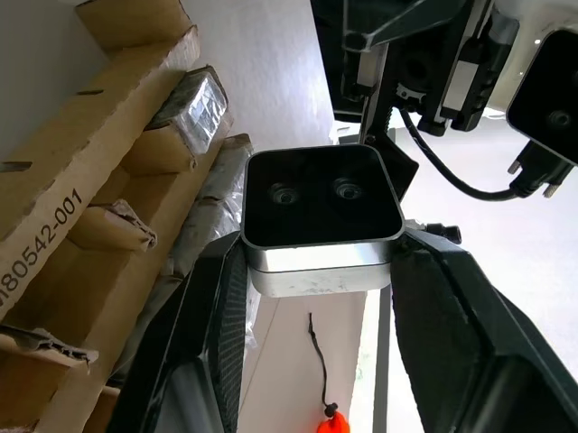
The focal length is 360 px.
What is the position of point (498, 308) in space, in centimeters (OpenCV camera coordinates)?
(3.8, 1.6, 6.2)

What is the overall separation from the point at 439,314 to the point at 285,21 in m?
0.449

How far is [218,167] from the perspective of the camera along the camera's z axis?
21.3 cm

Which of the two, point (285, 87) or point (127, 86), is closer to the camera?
point (127, 86)

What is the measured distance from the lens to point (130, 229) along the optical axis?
13.8 cm

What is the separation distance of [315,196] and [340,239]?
0.69 inches

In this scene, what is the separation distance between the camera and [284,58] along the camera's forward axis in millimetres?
422

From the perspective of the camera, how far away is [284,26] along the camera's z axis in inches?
16.86

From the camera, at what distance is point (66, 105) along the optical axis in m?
0.154

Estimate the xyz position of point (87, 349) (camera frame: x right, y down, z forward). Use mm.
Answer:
(-68, 46, 122)

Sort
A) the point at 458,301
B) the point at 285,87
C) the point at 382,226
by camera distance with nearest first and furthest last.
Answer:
1. the point at 458,301
2. the point at 382,226
3. the point at 285,87

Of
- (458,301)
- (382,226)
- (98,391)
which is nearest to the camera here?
(458,301)

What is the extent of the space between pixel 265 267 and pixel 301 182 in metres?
0.029

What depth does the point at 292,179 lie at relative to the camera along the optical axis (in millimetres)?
110

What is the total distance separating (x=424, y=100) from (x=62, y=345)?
0.510ft

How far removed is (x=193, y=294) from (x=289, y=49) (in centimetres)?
43.4

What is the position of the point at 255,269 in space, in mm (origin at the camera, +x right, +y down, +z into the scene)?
(-8, 15, 98)

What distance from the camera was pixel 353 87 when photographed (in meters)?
0.152

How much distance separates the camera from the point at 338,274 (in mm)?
99

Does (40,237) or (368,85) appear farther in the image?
(368,85)

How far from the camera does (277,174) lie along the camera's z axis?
0.113m

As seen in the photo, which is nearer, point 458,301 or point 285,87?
point 458,301

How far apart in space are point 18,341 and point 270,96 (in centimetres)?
33.1
